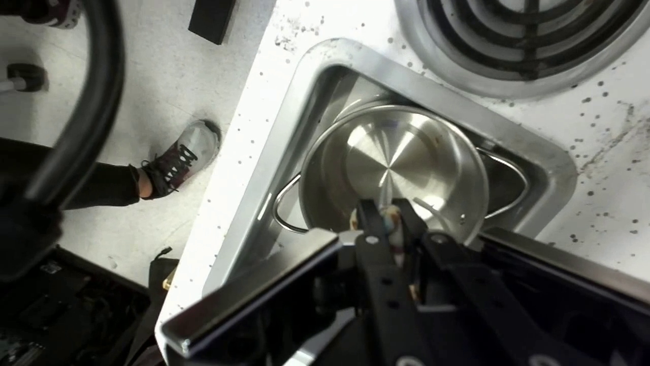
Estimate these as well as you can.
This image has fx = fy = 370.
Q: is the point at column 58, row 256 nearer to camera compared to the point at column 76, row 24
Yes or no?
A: No
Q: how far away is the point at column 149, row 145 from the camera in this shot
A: 91 centimetres from the camera.
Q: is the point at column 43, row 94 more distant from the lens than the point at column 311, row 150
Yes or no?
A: Yes
